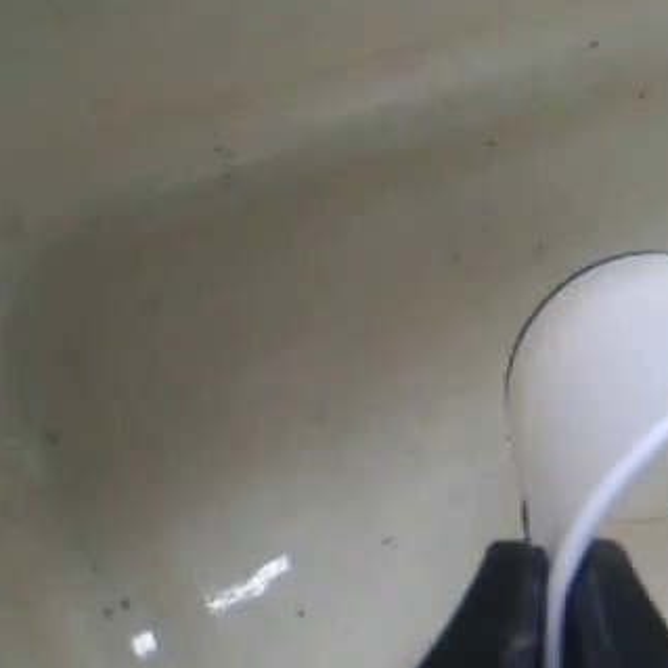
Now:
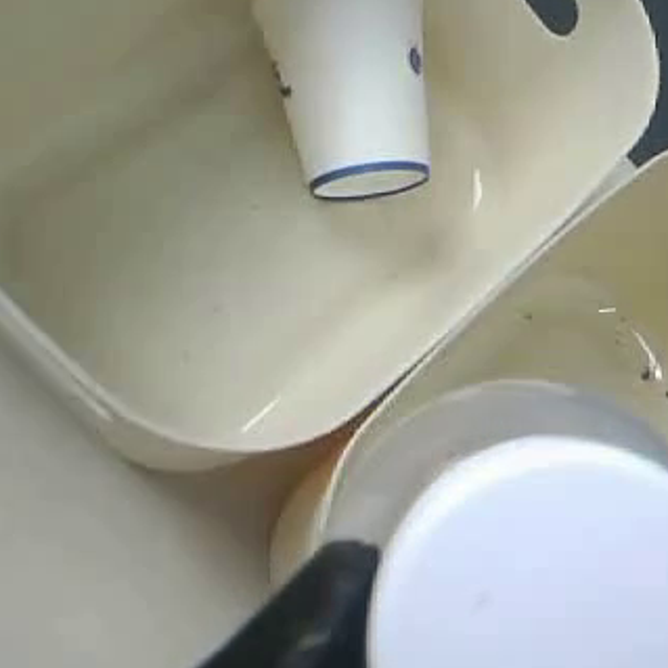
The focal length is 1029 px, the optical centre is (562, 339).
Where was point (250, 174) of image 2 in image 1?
[539, 303]
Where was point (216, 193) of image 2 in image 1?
[473, 319]
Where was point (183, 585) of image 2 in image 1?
out of view
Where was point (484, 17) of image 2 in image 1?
out of view
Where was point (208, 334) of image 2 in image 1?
[362, 576]
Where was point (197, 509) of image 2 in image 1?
out of view
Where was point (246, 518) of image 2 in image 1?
out of view
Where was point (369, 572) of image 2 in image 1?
on the gripper
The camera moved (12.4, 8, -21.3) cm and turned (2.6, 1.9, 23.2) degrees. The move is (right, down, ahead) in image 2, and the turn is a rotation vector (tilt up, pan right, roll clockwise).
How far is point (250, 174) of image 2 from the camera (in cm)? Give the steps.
Match in image 1: (539, 303)
Lens distortion: small
Without the rotation = (539, 303) rotated by (-2.6, -1.9, -23.2) degrees = (503, 367)
Shift in x = 503 - 250 = 253 px
Pixels from centre = 503 - 562 = -59 px
Depth = (focal length × move right - pixels from centre × move ahead) / shift = (1029 × 12.4 - (-59) × (-21.3)) / 253 = (12759.6 - 1256.7) / 253 = 11502.9 / 253 = 45.5 cm
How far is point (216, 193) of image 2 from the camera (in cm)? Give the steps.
Match in image 1: (473, 319)
Lens distortion: small
Without the rotation = (473, 319) rotated by (-2.6, -1.9, -23.2) degrees = (448, 408)
Shift in x = 448 - 216 = 232 px
Pixels from centre = 448 - 562 = -114 px
Depth = (focal length × move right - pixels from centre × move ahead) / shift = (1029 × 12.4 - (-114) × (-21.3)) / 232 = (12759.6 - 2428.2) / 232 = 10331.4 / 232 = 44.5 cm
